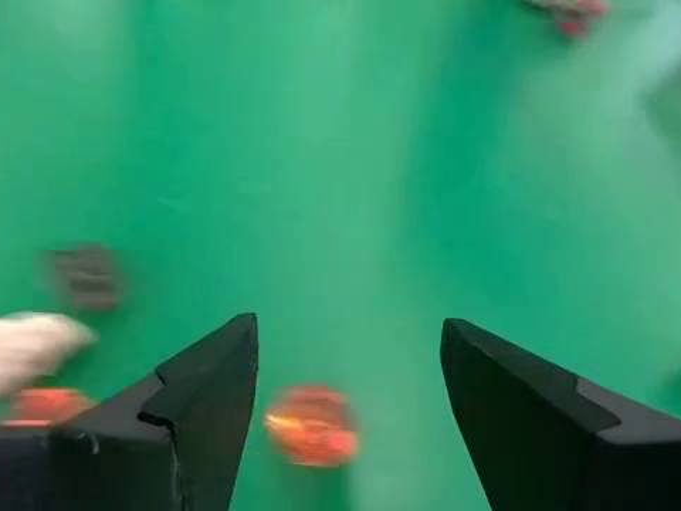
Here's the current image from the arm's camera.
Query: Report the depth value at the spot at pixel (420,141). Measure in cm. Number only.
Result: 22.3
Query: Say the depth of the spot at pixel (405,185). Measure in cm. Number only.
Result: 20.6
Query: depth check: the spot at pixel (297,37) vs the spot at pixel (493,378), which is farther
Result: spot at pixel (297,37)
Query: How far off is the spot at pixel (227,155) from whoever took this picture? Measure in cm. Number only.
Result: 19.0
Query: Please tell me the depth of the spot at pixel (426,347) as seen from the camera. Measure in cm. Number only.
Result: 16.6
Query: please estimate depth for the spot at pixel (327,383)
Measure in cm. Number only.
Result: 14.9
Query: Give the 3D distance separating the spot at pixel (426,347) and the spot at pixel (327,383). Measure in cm. Number only.
Result: 4.0
